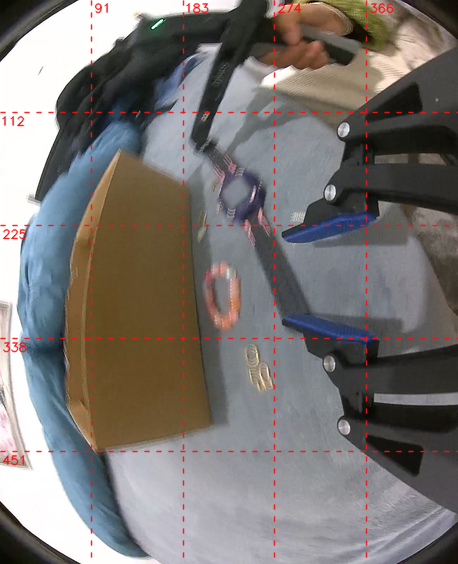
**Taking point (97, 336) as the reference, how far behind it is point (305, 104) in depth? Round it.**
About 4cm

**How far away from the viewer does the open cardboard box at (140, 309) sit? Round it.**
About 16cm

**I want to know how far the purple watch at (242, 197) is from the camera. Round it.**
About 18cm

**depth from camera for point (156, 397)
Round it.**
About 14cm

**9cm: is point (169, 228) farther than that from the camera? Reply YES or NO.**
YES

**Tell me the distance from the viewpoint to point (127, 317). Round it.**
About 15cm

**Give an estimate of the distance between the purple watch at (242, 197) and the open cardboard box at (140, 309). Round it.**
About 13cm

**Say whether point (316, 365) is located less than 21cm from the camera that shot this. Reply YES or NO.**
YES

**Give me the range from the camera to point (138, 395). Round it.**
About 13cm

